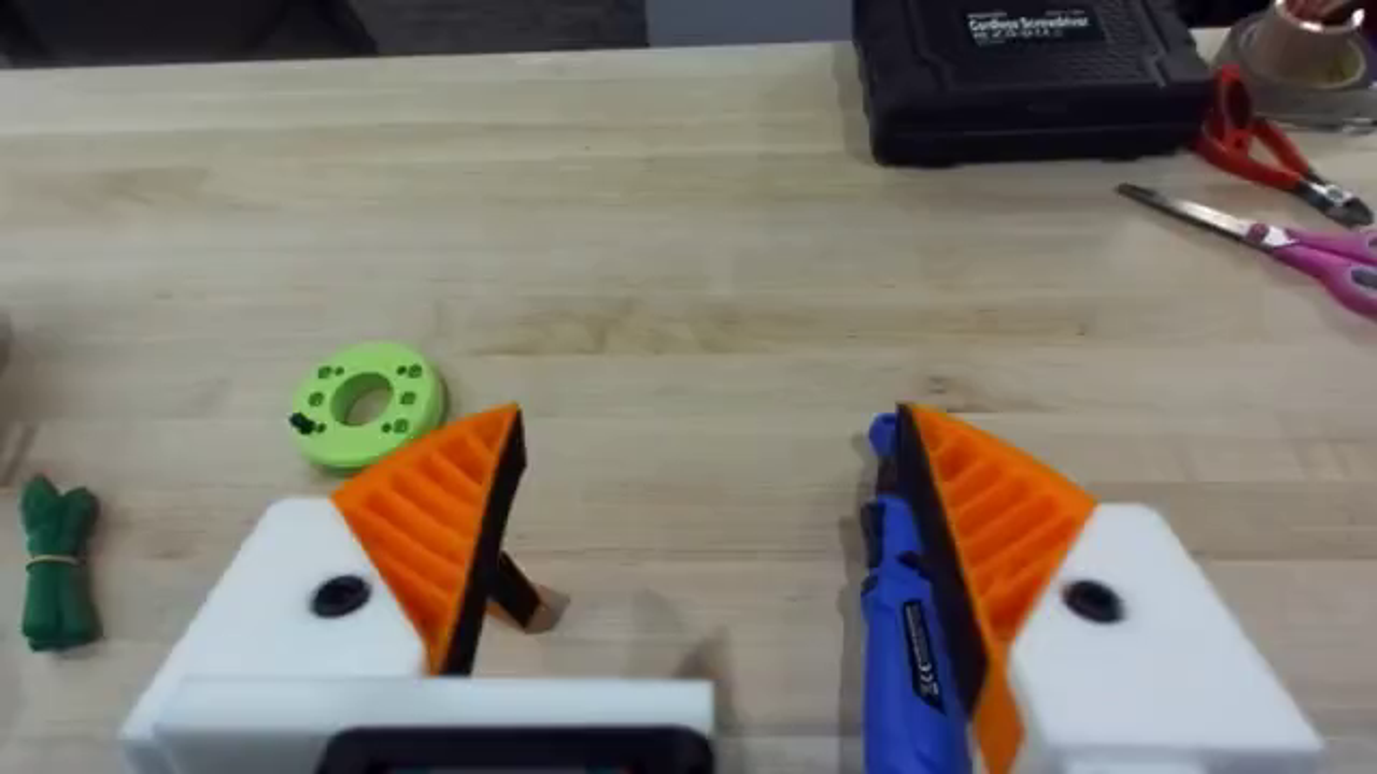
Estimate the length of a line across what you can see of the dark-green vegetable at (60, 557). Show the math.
True span ≈ 9.4 cm
Edges: (59, 488), (62, 649)
Span in pixels = √((62 - 59)² + (649 - 488)²) = 161 px
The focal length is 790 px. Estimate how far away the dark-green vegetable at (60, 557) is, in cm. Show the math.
Distance from the camera = focal length · true span / span in pixels = 790 · 9.4 / 161 = 46.1 cm
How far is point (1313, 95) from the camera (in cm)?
57.2
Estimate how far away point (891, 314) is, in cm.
51.6
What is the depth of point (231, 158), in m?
0.63
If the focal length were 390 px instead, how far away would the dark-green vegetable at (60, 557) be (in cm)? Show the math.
Distance from the camera = focal length · true span / span in pixels = 390 · 9.4 / 161 = 22.8 cm
